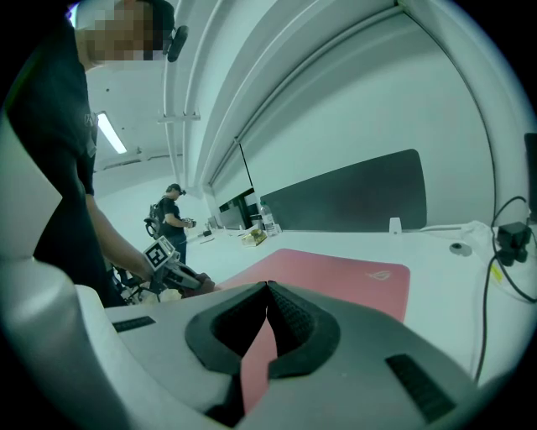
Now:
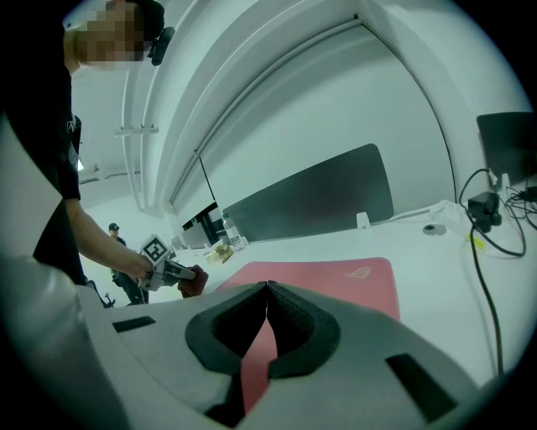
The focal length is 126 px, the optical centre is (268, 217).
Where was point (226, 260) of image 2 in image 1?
[260, 244]
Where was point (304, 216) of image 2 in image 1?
[338, 212]
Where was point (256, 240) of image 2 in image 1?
[289, 229]
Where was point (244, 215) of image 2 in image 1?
[280, 204]
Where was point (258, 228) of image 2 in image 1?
[292, 217]
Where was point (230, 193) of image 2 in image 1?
[267, 181]
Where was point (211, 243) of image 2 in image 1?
[245, 225]
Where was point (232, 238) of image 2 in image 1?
[266, 224]
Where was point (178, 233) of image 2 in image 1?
[215, 213]
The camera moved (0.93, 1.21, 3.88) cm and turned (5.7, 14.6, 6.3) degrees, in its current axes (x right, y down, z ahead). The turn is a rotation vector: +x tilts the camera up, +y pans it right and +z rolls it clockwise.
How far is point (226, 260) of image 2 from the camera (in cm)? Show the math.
Match in image 1: (260, 244)
Lens distortion: small
Without the rotation = (260, 244) rotated by (-5.7, -14.6, -6.3) degrees = (230, 262)
Shift in x = 230 - 226 = 4 px, too small to triangulate
Estimated depth ≈ 60.2 cm
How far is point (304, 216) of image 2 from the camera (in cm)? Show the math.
Match in image 1: (338, 212)
Lens distortion: too large to triangulate
Estimated depth ≈ 47.9 cm
